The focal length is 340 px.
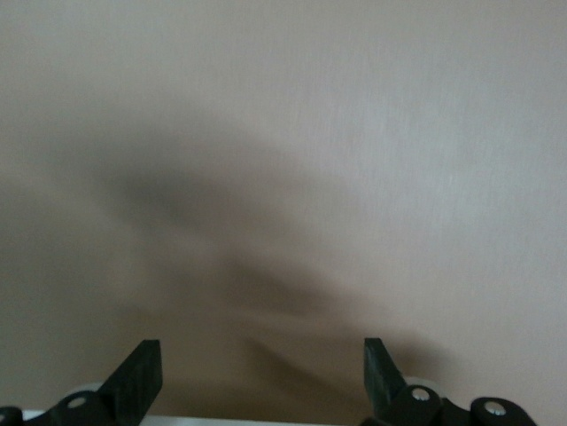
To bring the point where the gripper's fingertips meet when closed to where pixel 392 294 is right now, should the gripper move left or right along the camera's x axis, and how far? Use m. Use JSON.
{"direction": "right", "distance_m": 0.071}

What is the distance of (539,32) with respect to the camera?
16.8 centimetres

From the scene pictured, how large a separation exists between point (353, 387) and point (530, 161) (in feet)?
0.53

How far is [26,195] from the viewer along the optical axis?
19.4cm

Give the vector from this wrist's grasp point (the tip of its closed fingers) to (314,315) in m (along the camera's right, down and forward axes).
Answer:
(0.026, -0.005, 0.035)

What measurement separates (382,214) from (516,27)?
112mm

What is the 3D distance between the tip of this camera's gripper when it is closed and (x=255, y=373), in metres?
0.05

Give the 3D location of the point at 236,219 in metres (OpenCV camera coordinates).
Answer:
(-0.028, 0.002, 0.191)

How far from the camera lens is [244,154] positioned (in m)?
0.18

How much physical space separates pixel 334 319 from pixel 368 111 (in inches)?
4.62

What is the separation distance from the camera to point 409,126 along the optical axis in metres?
0.18

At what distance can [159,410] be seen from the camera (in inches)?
8.47

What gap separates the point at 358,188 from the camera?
185 millimetres

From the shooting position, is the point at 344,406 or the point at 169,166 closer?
the point at 169,166

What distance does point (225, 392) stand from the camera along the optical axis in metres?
0.21

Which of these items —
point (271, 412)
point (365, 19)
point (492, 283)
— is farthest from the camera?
point (271, 412)

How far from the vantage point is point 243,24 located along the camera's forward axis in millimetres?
173

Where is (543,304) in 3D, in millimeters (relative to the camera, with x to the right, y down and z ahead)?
(145, 50, 192)

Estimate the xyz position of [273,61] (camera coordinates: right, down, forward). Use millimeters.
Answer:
(-7, -79, 175)

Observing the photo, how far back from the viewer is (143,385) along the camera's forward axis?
13.1 cm

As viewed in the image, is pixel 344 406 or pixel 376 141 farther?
pixel 344 406

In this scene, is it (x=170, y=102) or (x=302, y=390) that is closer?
(x=170, y=102)

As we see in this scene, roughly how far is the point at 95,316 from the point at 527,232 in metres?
0.25

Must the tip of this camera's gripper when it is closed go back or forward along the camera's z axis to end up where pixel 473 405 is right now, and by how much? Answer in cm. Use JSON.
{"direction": "back", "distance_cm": 6.2}

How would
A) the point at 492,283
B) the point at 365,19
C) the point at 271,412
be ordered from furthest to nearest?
the point at 271,412, the point at 492,283, the point at 365,19

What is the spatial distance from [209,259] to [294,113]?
0.307 ft

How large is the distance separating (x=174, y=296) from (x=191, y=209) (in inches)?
2.09
